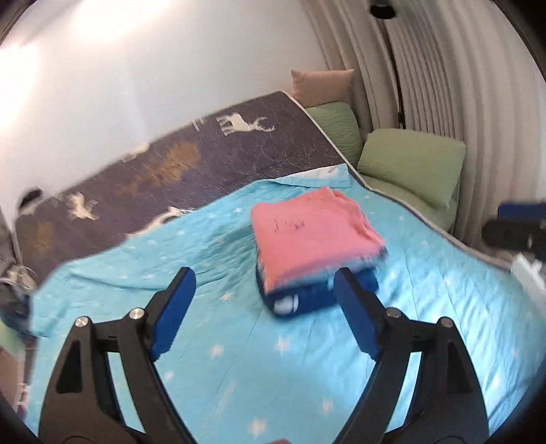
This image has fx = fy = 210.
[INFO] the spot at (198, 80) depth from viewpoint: 968 mm
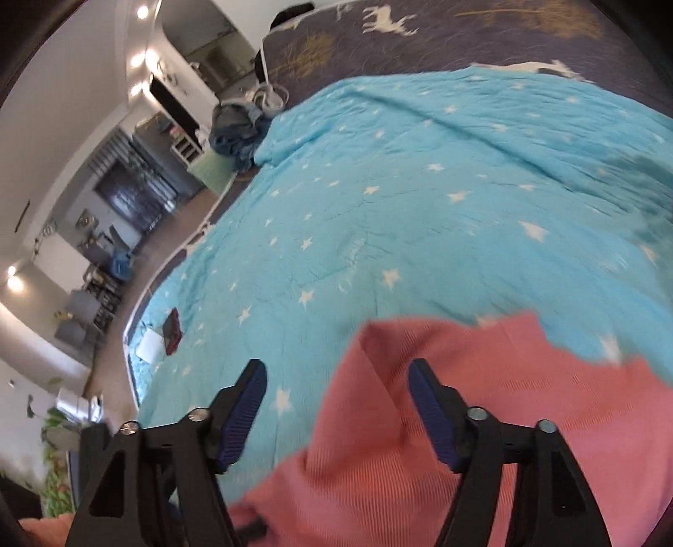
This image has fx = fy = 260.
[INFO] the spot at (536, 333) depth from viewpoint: 138 mm
